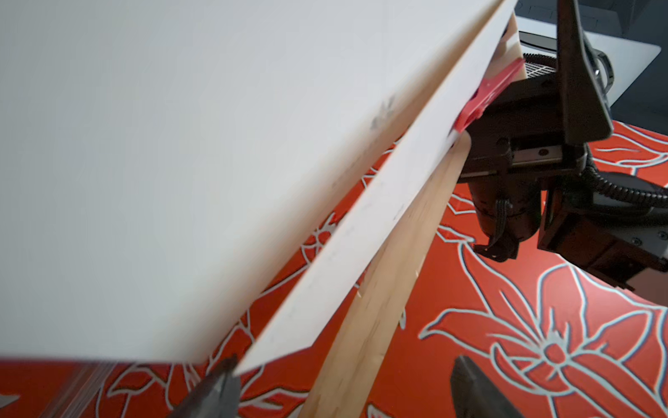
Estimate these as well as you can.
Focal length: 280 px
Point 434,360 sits 43.5 centimeters from the camera.
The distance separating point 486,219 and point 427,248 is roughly 12.6 centimeters.
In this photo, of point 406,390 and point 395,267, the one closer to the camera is point 395,267.
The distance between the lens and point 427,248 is 16.1 centimeters.
